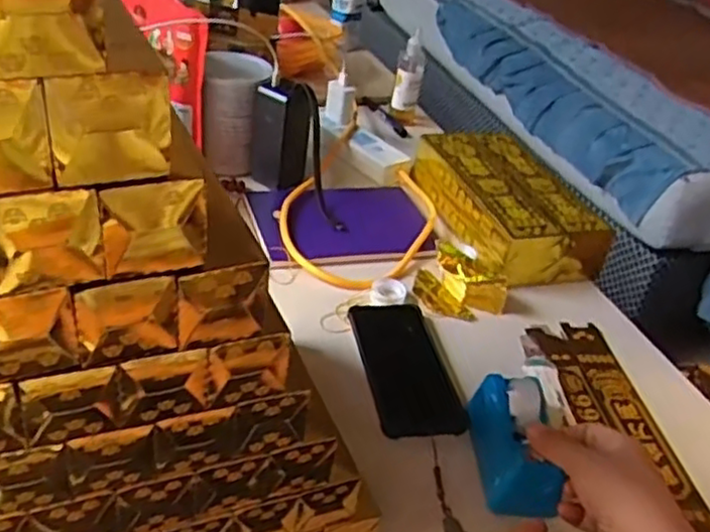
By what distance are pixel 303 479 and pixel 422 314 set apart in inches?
12.90

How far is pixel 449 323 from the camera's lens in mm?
750

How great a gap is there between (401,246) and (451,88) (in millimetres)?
1348

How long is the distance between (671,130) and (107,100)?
4.683ft

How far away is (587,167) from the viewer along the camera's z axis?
1552 millimetres

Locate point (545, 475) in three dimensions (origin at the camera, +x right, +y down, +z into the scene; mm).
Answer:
(140, 154, 533)

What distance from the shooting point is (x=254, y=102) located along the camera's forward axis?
88.2 cm

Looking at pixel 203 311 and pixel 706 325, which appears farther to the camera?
pixel 706 325

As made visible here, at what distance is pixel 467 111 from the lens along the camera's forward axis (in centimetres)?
200.4

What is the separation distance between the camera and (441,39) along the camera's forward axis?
6.994ft

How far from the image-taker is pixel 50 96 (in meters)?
0.24

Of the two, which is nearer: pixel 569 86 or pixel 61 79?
pixel 61 79

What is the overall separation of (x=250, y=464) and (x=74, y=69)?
9.72 inches

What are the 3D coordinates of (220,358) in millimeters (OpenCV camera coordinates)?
(-66, 45, 346)

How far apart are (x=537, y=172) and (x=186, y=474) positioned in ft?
2.16

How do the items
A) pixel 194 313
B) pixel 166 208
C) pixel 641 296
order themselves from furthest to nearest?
pixel 641 296 > pixel 194 313 > pixel 166 208

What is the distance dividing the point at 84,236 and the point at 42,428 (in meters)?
0.10

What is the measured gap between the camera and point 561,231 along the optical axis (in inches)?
31.74

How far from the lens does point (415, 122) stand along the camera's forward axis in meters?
1.16

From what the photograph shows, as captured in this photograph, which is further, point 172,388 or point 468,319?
point 468,319

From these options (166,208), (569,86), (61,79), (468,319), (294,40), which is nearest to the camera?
(61,79)

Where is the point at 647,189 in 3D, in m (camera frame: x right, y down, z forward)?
(0.567, -0.148, 1.413)

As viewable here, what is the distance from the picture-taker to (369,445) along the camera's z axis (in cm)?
59.9
